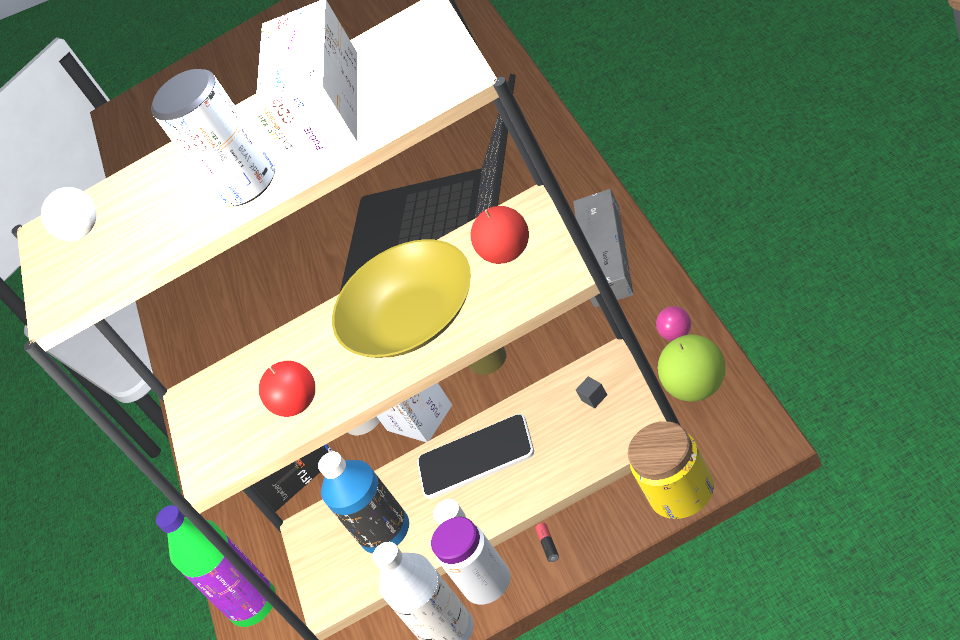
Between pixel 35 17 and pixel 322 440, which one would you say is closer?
pixel 322 440

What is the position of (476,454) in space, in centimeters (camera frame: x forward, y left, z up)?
(185.0, 0.4, -16.8)

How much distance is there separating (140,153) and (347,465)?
1.128m

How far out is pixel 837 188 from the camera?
2932 millimetres

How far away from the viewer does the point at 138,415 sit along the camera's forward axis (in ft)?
10.937

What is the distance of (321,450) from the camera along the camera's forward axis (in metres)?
1.955

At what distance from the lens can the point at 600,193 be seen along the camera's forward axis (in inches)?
80.82

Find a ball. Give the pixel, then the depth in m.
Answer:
[673, 323], 1.841 m

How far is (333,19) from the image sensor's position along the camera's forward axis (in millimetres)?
1448

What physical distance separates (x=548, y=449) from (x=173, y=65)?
1370 millimetres

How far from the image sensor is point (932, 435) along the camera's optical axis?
2.481 metres

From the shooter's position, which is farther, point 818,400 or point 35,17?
point 35,17

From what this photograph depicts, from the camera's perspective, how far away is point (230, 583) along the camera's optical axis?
1.789 meters

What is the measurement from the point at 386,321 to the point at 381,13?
45.21 inches

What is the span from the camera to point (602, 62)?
11.468 ft

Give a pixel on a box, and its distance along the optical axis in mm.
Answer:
[307,83], 1358 mm

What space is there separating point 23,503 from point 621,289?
1862 mm

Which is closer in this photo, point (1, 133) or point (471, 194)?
point (471, 194)

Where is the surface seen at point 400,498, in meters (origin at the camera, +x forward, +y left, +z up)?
(1.864, 0.100, -0.225)
